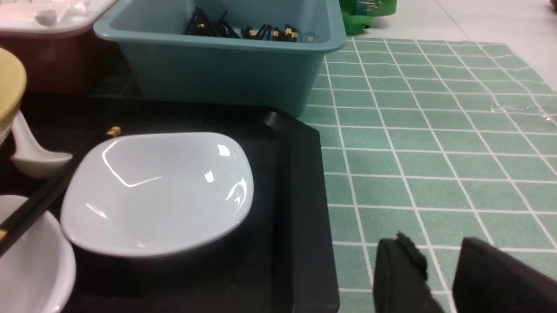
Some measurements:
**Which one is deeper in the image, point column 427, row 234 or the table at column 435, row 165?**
the table at column 435, row 165

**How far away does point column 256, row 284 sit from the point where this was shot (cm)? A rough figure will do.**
25 cm

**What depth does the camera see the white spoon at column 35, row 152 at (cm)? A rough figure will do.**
31 cm

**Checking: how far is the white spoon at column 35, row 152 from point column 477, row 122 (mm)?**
435 mm

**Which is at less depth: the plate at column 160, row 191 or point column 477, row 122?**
the plate at column 160, row 191

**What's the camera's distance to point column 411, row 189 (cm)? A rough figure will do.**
35 cm

